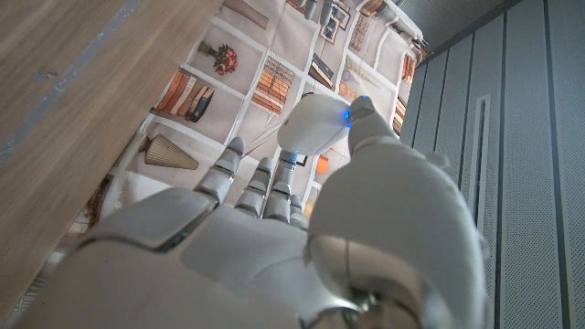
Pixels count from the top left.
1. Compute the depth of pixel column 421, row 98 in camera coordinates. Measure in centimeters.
185.6 cm
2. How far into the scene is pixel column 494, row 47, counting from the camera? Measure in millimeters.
1480 mm
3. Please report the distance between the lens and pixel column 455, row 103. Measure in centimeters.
154.4 cm
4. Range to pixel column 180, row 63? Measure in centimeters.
57.0 cm
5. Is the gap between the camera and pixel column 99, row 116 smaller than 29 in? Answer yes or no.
yes
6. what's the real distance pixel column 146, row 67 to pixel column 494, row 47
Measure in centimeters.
214.4 cm
